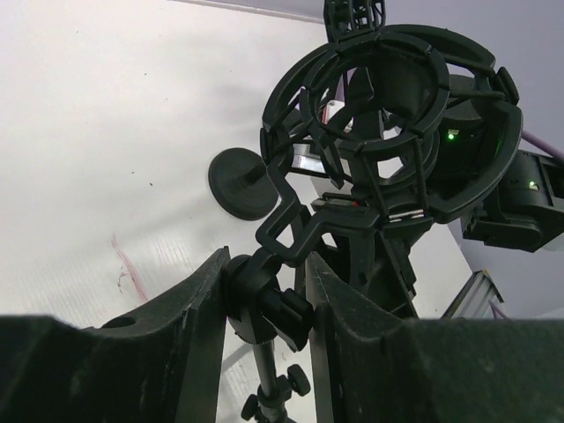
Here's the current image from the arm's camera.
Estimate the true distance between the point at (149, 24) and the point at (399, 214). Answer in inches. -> Approx. 21.0 inches
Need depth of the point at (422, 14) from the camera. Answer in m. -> Approx. 0.778 metres
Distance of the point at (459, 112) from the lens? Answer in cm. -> Approx. 22.3 centimetres
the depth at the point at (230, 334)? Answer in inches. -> Approx. 16.0 inches
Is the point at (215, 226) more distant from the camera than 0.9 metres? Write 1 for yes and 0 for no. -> 0
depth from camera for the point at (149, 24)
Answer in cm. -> Approx. 50.7 centimetres
